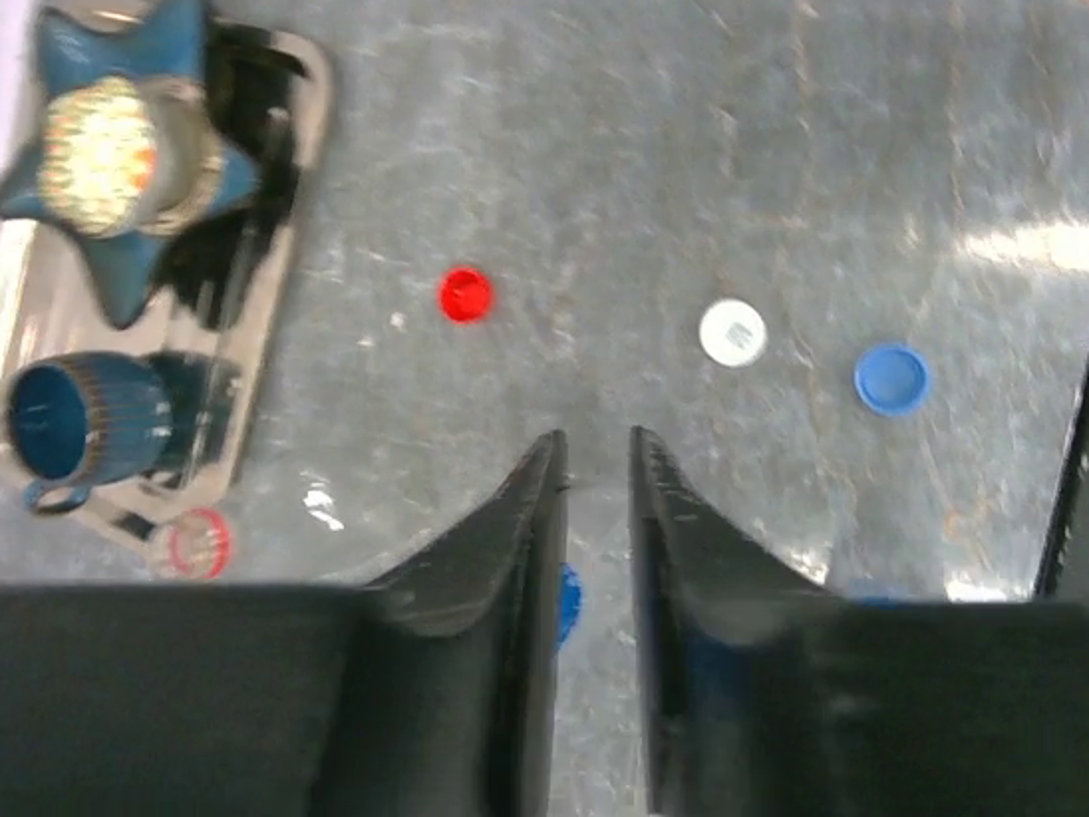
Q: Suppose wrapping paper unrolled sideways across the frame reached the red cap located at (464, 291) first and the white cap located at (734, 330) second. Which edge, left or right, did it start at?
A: left
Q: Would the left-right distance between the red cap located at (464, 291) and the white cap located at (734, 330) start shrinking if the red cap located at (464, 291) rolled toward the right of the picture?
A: yes
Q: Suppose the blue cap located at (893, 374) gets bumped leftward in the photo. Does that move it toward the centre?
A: yes
